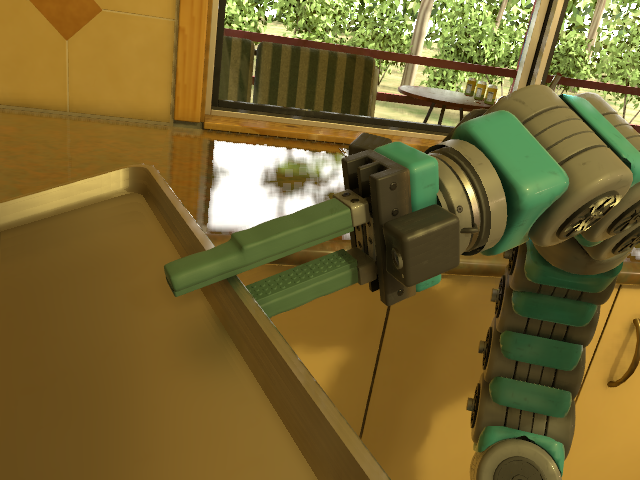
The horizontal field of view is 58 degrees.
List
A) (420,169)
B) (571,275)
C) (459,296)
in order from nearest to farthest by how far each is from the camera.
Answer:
(420,169), (571,275), (459,296)

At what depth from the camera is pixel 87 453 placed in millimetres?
223

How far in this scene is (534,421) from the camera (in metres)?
0.642

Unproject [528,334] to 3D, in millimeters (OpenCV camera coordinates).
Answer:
(229, 104, 633)

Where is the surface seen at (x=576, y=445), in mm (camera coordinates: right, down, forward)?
(452, 362, 1016)

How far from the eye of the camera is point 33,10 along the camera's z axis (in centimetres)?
110.3

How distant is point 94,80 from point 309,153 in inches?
18.12

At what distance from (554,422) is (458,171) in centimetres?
44.0

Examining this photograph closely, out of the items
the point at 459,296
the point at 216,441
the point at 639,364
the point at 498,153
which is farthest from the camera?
the point at 639,364

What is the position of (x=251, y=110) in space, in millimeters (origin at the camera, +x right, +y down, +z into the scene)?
(-160, -303, 1350)

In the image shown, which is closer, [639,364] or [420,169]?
[420,169]

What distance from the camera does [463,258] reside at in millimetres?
796

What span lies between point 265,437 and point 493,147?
206mm

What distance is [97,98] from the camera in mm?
1186

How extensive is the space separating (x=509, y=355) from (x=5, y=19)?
3.550 ft

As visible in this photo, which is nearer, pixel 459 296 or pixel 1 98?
pixel 459 296

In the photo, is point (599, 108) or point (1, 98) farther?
point (1, 98)

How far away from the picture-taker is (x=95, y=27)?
3.718 ft

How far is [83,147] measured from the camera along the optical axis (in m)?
0.994

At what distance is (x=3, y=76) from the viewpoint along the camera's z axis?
3.737ft

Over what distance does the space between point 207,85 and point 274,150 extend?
247 millimetres

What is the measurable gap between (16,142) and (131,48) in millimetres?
323

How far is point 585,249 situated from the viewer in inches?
18.63
